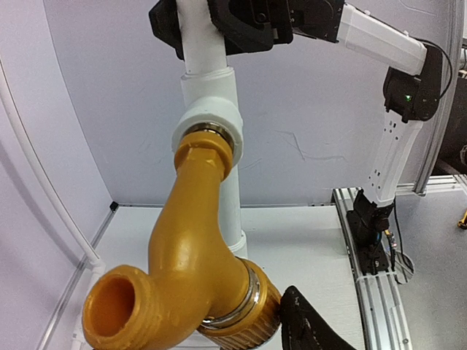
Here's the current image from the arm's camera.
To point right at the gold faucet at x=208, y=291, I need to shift 5 mm left and 31 mm up.
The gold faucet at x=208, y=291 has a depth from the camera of 62 mm.
